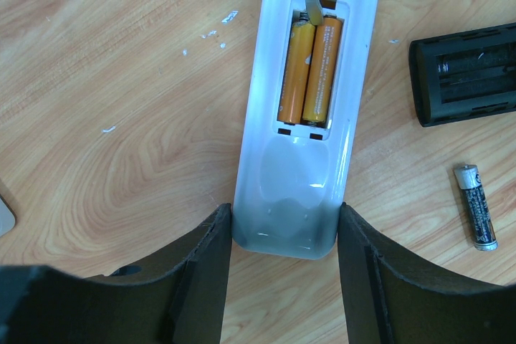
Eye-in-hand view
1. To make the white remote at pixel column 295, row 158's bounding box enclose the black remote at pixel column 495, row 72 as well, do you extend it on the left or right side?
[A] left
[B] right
[B] right
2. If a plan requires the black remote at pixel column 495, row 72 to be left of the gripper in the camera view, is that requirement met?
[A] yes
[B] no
[B] no
